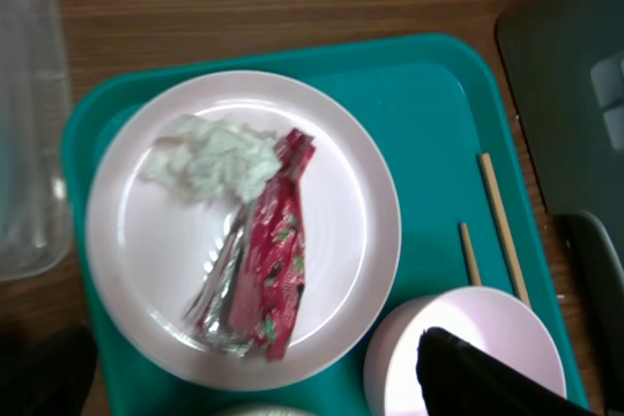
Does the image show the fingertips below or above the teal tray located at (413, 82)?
below
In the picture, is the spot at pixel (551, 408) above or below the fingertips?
below
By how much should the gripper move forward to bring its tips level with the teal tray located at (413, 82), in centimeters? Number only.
22.4
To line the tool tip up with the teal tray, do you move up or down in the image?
up
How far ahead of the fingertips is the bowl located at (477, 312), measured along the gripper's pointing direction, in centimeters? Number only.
11.6
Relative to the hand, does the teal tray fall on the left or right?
right
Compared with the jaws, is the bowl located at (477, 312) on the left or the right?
right
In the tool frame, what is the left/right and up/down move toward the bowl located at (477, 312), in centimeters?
14.2 right; 9.3 down
